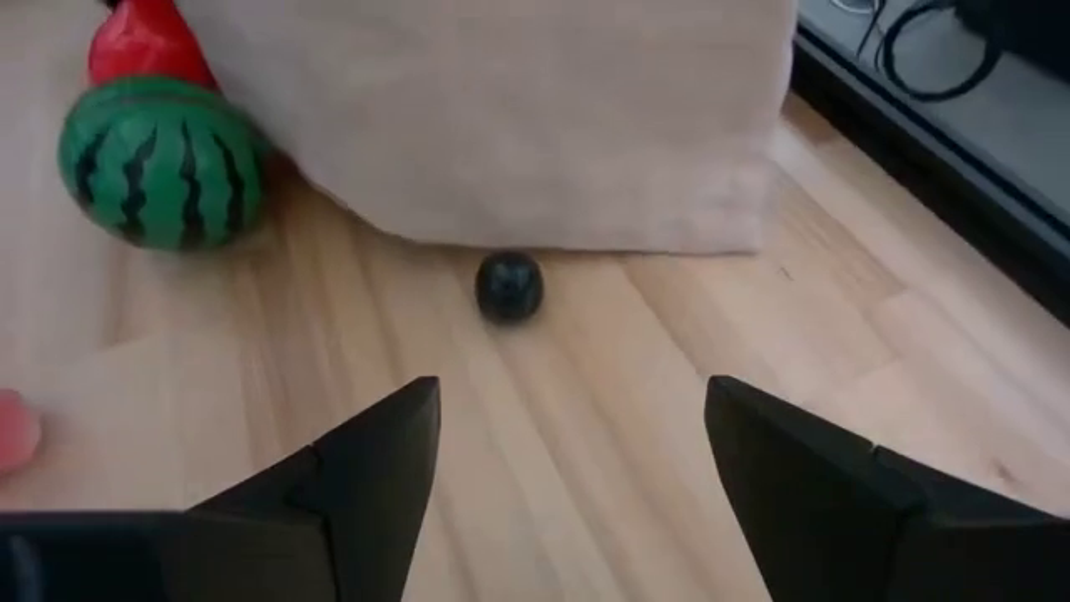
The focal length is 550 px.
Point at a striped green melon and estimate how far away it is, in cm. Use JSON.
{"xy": [159, 161], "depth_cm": 17.3}
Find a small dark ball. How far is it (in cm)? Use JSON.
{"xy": [509, 286], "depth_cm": 18.9}
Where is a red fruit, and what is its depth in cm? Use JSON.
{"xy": [147, 42], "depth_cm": 20.4}
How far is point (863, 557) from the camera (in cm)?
6.5
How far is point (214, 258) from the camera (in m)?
0.215
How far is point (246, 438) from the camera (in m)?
0.173
